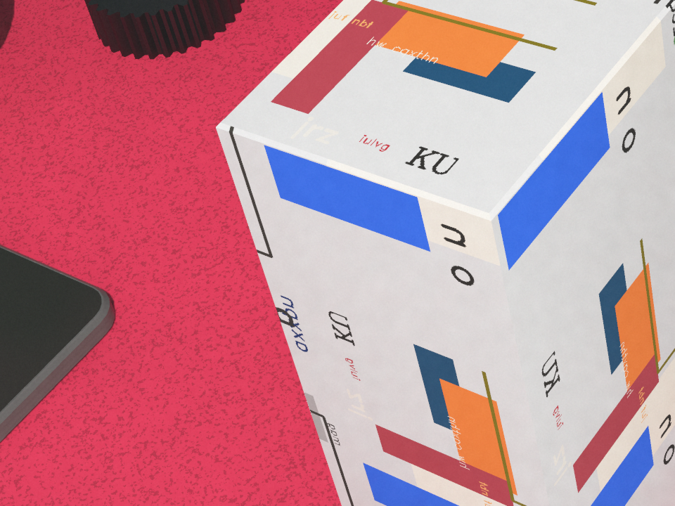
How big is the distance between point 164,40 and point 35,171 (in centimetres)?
6.5

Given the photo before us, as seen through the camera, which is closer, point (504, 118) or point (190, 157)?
point (504, 118)

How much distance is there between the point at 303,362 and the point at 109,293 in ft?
0.566

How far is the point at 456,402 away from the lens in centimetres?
35.4

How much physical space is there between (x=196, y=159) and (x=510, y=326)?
27.0 centimetres

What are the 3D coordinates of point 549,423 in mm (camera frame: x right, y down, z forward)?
(41, 33, 347)

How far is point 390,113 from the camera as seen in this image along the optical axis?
0.330 metres

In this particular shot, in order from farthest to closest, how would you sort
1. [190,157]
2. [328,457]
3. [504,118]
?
[190,157]
[328,457]
[504,118]

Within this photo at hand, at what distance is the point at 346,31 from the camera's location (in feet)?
1.149

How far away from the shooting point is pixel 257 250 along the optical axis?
361mm

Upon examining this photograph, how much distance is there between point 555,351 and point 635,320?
0.104 ft

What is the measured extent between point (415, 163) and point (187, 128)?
28.0cm

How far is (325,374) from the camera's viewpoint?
1.243 ft

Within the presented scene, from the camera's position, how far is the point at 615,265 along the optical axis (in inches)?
13.78

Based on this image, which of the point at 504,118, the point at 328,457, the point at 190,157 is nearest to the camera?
the point at 504,118

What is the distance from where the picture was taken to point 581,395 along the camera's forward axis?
0.355 metres

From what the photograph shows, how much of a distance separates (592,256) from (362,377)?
5.8cm

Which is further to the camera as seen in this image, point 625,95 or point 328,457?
point 328,457

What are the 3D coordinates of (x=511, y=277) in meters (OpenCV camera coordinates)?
(0.030, 0.004, 0.317)

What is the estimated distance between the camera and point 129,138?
59.4 centimetres

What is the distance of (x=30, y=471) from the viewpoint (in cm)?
49.7

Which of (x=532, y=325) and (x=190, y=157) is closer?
(x=532, y=325)

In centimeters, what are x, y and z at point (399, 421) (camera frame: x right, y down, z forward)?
(1.3, 3.5, 37.3)
